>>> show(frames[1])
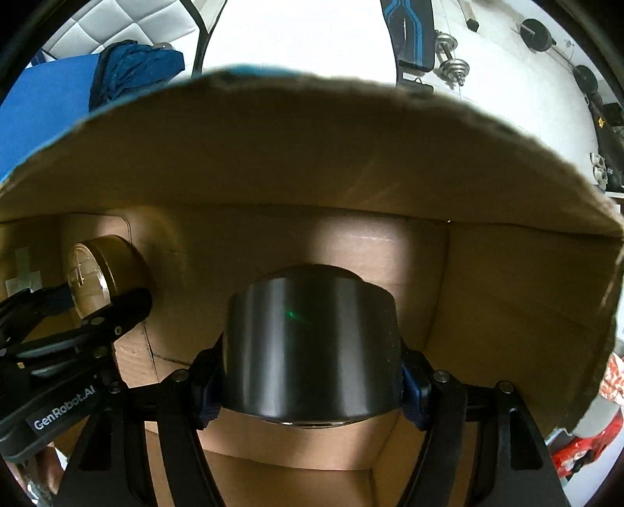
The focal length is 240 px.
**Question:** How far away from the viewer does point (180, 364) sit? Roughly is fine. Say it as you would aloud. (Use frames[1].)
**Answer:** seventeen centimetres

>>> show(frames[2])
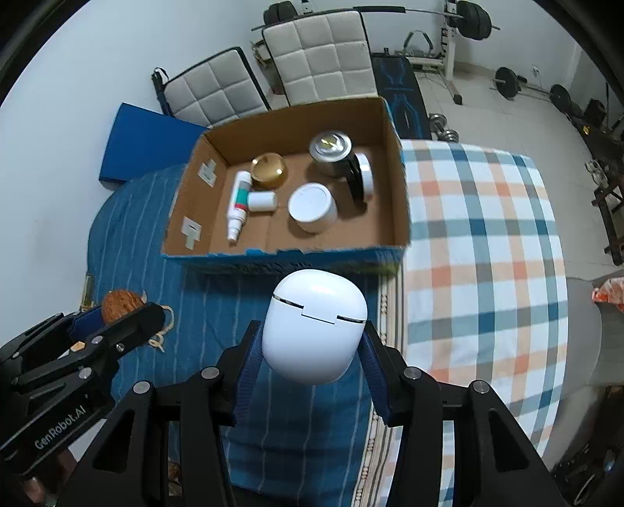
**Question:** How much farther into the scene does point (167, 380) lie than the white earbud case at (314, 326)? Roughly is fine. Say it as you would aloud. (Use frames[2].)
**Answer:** twenty-six centimetres

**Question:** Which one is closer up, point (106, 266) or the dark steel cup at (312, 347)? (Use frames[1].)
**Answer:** the dark steel cup at (312, 347)

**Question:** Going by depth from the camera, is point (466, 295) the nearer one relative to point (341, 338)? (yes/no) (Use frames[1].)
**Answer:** no

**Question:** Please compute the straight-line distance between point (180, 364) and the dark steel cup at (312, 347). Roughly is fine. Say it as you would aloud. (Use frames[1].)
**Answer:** sixteen centimetres

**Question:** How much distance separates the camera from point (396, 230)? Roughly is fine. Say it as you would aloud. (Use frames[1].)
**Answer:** fourteen centimetres

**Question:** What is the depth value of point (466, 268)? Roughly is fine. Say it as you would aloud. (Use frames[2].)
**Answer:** twenty-nine centimetres

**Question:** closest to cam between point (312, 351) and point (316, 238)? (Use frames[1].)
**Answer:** point (312, 351)

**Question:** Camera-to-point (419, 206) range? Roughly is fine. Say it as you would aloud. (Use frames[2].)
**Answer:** thirty-three centimetres

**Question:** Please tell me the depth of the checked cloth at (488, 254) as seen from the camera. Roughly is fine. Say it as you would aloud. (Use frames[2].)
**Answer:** twenty-eight centimetres

